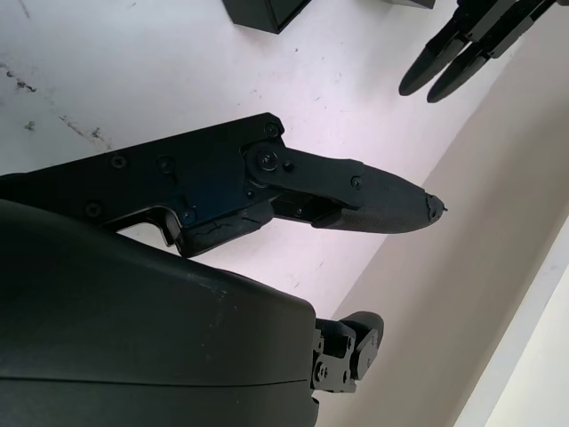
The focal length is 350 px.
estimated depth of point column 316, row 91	301 millimeters
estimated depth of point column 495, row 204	835 millimeters
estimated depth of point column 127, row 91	182 millimeters
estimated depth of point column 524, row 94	827 millimeters
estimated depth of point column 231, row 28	211 millimeters
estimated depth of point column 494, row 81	776 millimeters
